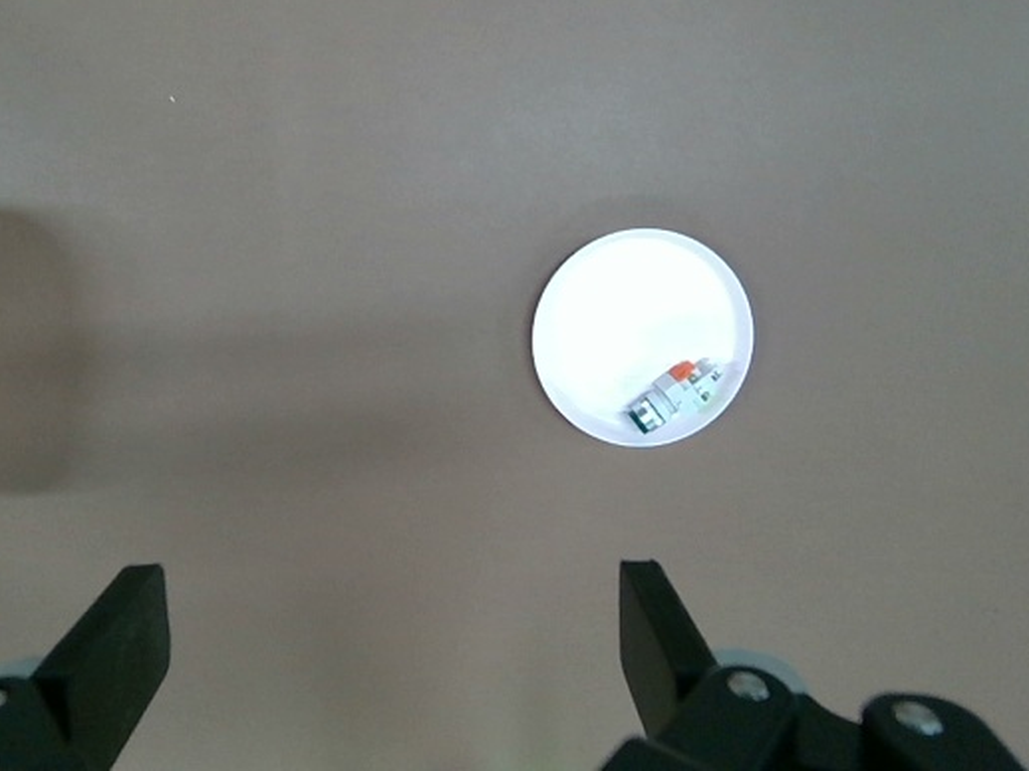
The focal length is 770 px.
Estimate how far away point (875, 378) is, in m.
0.657
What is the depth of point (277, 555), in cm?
68.6
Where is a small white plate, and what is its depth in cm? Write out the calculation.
Pixel: (644, 299)
Opposite edges: (533, 337), (751, 337)
Size in pixels = 751 - 533 = 218 px
Physical size ≈ 18.3 cm
Depth = focal length · physical size / size in pixels = 770 · 18.3 / 218 = 64.6 cm
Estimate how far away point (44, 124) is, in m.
0.648
